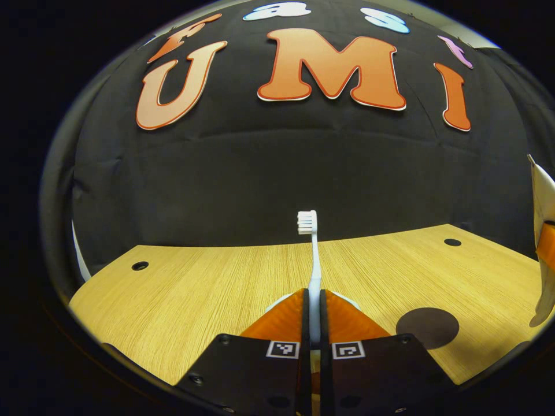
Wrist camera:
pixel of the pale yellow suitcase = Pale yellow suitcase not visible
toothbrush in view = YES
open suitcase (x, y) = Not in view
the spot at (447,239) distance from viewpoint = 39.0 centimetres
